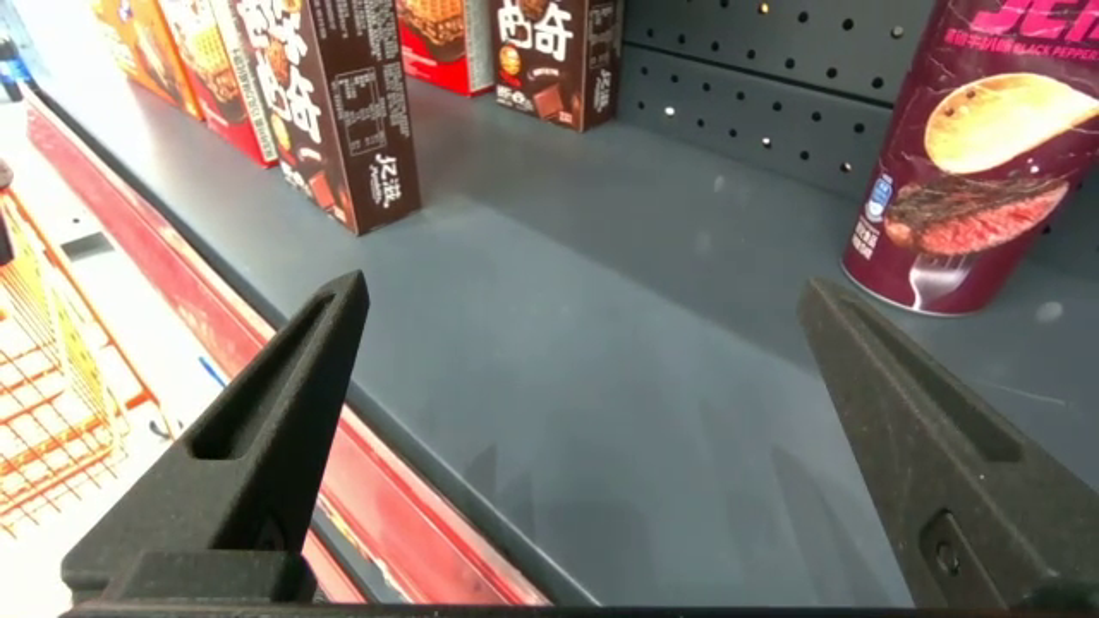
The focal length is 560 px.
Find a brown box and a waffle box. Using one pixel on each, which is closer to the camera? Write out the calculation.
Brown box: at (555, 35), depth ≈ 41.8 cm
Waffle box: at (459, 50), depth ≈ 47.5 cm
Comparison: 41.8 < 47.5
Closer to the camera: brown box
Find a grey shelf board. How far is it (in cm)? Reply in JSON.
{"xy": [589, 385], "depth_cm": 25.2}
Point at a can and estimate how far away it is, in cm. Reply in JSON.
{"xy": [989, 151], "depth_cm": 23.2}
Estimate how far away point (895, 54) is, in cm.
33.9
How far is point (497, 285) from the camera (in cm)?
30.3
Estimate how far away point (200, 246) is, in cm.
34.1
